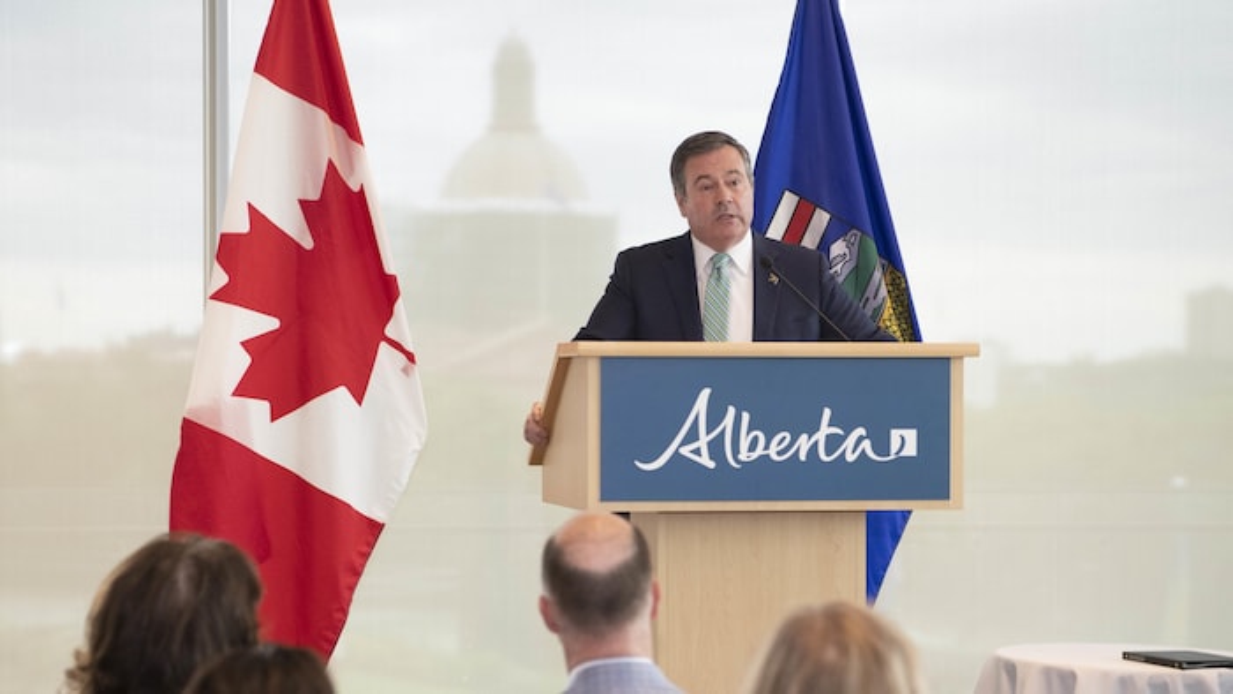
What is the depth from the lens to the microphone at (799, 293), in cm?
810.2
